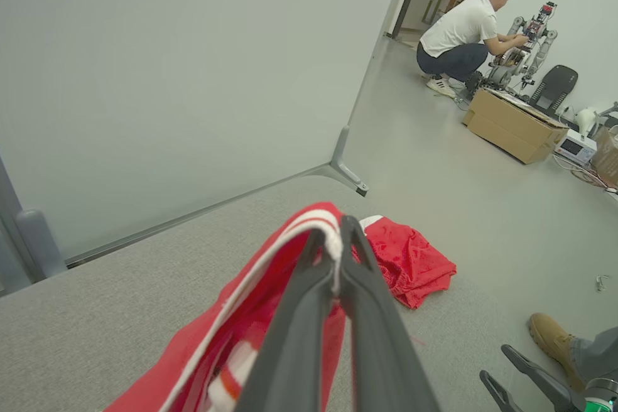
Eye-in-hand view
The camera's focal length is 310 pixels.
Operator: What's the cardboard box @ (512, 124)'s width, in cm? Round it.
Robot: approx. 29 centimeters
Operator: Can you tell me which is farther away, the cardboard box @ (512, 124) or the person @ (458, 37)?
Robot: the person
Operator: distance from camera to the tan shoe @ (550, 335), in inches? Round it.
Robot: approx. 35 inches
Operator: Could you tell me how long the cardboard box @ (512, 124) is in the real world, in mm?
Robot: approx. 693 millimeters
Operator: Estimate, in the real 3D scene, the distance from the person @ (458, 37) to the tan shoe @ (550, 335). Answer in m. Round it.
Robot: approx. 2.86 meters
